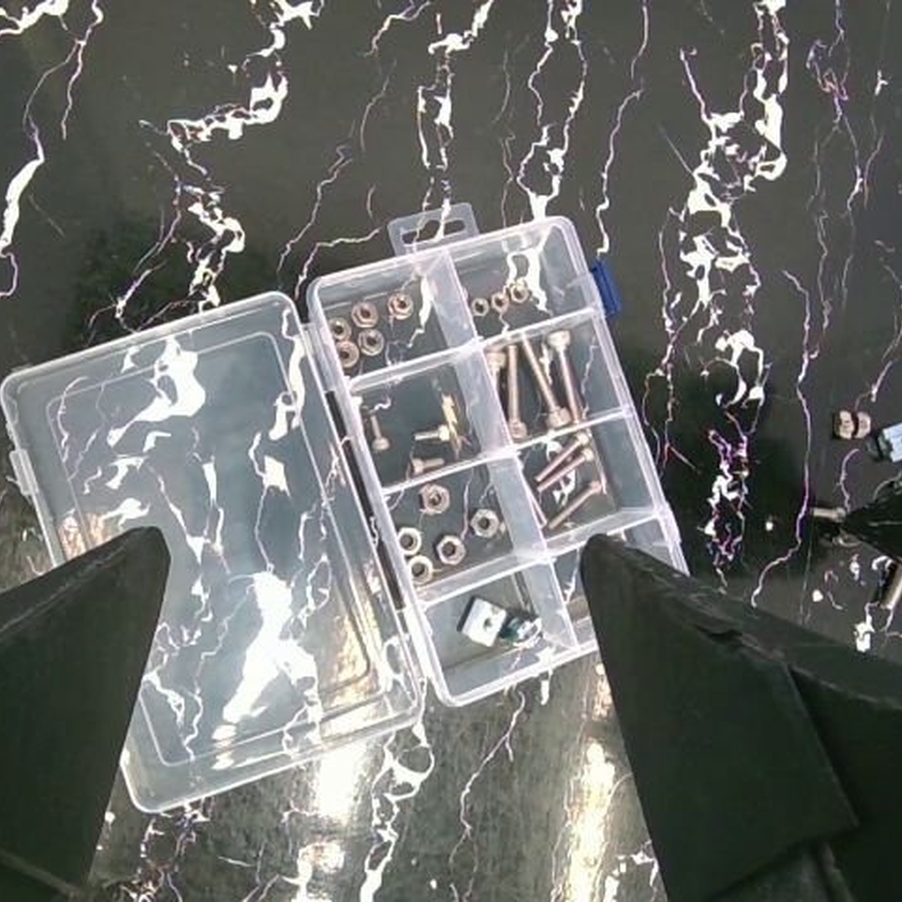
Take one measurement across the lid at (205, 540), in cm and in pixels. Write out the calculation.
Physical span ~ 21.2 cm
Endpoints: (136, 335), (282, 768)
Span in the image = sqrt((282 - 136)**2 + (768 - 335)**2) = 457 px
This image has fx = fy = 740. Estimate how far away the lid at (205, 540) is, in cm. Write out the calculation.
Distance from the camera = focal length * physical span / span in the image = 740 * 21.2 / 457 = 34.3 cm
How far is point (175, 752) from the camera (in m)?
0.33
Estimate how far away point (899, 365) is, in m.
0.43
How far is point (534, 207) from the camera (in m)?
0.39
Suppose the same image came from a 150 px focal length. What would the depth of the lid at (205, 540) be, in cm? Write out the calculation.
Distance from the camera = focal length * physical span / span in the image = 150 * 21.2 / 457 = 7.0 cm
